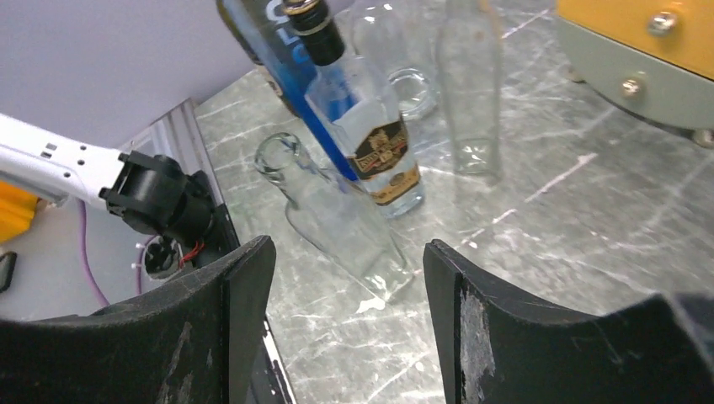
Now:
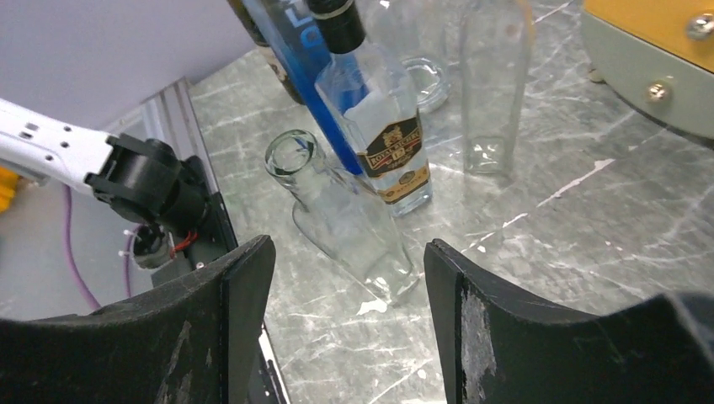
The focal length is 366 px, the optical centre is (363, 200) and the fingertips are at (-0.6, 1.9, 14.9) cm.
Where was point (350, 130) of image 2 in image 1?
[338, 135]
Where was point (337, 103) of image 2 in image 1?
[325, 111]
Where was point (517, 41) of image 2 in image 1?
[487, 46]
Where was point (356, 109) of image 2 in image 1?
[344, 116]
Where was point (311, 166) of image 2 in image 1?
[296, 164]
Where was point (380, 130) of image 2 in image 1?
[366, 133]
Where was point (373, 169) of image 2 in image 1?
[363, 171]
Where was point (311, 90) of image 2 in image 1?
[301, 101]
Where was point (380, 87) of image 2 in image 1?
[366, 96]
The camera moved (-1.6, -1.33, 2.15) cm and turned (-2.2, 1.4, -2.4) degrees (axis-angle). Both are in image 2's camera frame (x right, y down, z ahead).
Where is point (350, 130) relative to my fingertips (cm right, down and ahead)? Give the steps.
Match in image 1: (338, 135)
Lens distortion: small
Without the rotation = (338, 135) rotated by (2.2, -1.4, 2.4) degrees = (332, 119)
Disparity in x = 332 − 350 = -18 px
Pixels from centre = 332 − 363 = -31 px
Depth = (focal length × move right − pixels from centre × move ahead) ÷ disparity = (366 × (-1.6) − (-31) × 2.15) ÷ (-18) = (-585.6 − (-66.65)) ÷ (-18) = -518.95 ÷ (-18) = 28.8 cm
Right of the camera = (x − centre x) × depth ÷ focal length = (350 − 363) × 28.8 ÷ 366 = -1.0 cm
Down from the camera = (y − centre y) × depth ÷ focal length = (130 − 200) × 28.8 ÷ 366 = -5.5 cm
From the fingertips = (right, down, depth) − fingertips = (-1.0, -5.5, 28.8) − (-0.6, 1.9, 14.9) = (-0.4, -7.4, 13.9) cm
Is that point where the fingertips would close? no
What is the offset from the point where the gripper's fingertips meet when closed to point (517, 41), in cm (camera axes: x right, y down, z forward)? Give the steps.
Match in image 1: (487, 46)
Lens distortion: small
Without the rotation = (487, 46) rotated by (2.2, -1.4, 2.4) degrees = (486, 36)
Disparity in x = 486 − 517 = -31 px
Pixels from centre = 486 − 363 = 123 px
Depth = (focal length × move right − pixels from centre × move ahead) ÷ disparity = (366 × (-1.6) − 123 × 2.15) ÷ (-31) = (-585.6 − 264.45) ÷ (-31) = -850.05 ÷ (-31) = 27.4 cm
Right of the camera = (x − centre x) × depth ÷ focal length = (517 − 363) × 27.4 ÷ 366 = 11.5 cm
Down from the camera = (y − centre y) × depth ÷ focal length = (41 − 200) × 27.4 ÷ 366 = -11.9 cm
From the fingertips = (right, down, depth) − fingertips = (11.5, -11.9, 27.4) − (-0.6, 1.9, 14.9) = (12.1, -13.8, 12.5) cm
Is that point where the fingertips would close? no
